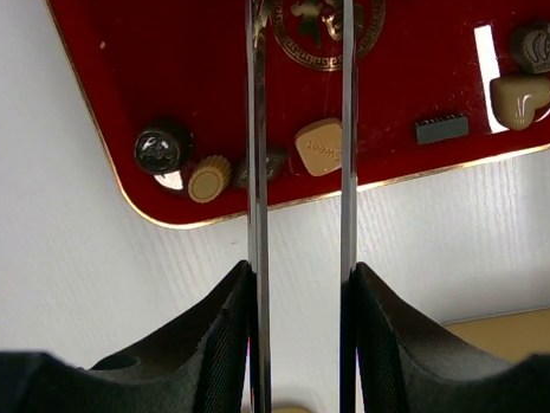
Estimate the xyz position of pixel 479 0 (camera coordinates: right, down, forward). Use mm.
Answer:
(96, -97, 212)

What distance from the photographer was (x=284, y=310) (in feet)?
0.923

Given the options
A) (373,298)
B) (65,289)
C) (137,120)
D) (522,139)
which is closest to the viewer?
(373,298)

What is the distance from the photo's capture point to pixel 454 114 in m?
0.227

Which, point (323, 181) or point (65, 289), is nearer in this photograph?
point (323, 181)

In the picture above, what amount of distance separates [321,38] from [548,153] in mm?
134

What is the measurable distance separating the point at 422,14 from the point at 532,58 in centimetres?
5.5

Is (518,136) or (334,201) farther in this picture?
(334,201)

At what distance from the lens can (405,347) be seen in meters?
0.078

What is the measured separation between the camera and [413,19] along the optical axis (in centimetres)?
21.8

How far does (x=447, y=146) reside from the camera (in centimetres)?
23.2

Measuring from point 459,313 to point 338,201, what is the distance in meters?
0.104

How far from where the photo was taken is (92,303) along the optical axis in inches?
11.37

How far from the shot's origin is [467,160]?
222 millimetres

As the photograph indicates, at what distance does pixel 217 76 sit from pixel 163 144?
4.3 centimetres

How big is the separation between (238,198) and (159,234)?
0.058 meters

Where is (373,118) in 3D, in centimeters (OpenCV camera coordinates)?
(5.0, -4.5, 23.6)

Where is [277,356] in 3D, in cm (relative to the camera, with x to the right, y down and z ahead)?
(0.2, 9.5, 29.4)

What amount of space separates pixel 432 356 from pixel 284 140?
0.181 meters

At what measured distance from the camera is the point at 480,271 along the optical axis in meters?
0.263

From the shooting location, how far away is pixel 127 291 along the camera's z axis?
284mm

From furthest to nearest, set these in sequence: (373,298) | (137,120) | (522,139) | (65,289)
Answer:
1. (65,289)
2. (137,120)
3. (522,139)
4. (373,298)

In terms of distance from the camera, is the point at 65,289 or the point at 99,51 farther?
the point at 65,289
